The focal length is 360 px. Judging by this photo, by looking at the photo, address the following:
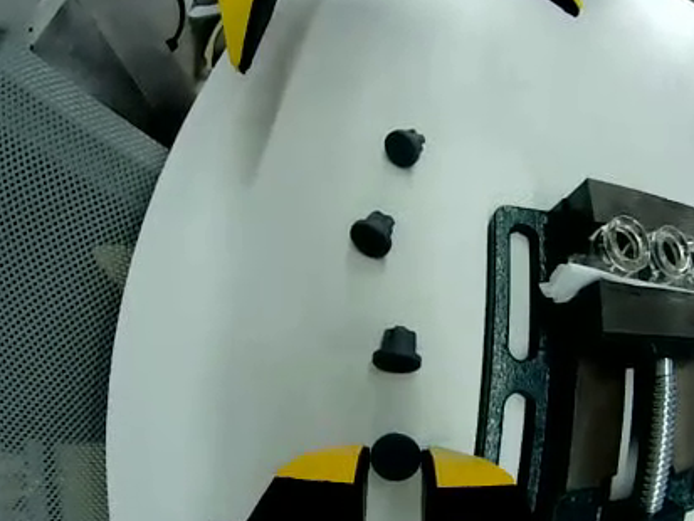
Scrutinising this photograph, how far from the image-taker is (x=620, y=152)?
161 millimetres

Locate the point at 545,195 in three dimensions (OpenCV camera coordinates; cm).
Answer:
(9.8, -3.4, 15.7)

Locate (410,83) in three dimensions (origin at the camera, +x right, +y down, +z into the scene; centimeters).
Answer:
(3.5, -10.5, 19.0)

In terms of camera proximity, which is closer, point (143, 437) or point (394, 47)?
point (143, 437)

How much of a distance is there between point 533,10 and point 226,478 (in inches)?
14.92

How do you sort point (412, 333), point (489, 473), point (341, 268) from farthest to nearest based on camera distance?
point (341, 268) → point (412, 333) → point (489, 473)

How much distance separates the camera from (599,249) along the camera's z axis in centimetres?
10.1

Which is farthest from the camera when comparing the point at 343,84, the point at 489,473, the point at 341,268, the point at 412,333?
the point at 343,84

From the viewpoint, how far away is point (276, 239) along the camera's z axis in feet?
0.543

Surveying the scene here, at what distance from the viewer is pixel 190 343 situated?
0.154m

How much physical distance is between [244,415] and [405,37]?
0.796ft

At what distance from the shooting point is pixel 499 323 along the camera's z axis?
0.444 feet

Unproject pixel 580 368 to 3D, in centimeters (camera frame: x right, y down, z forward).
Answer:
(8.5, 4.0, 10.7)

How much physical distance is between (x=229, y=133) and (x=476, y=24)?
190mm

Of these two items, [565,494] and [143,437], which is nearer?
[565,494]

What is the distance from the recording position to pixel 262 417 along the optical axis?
0.140m

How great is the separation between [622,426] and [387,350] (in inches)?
3.99

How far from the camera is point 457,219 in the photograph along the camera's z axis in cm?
15.8

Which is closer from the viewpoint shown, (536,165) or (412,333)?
(412,333)

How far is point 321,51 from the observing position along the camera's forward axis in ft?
0.686

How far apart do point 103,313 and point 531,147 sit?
26.7cm

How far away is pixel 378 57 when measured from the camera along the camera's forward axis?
0.658ft

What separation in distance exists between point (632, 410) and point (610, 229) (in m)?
0.076
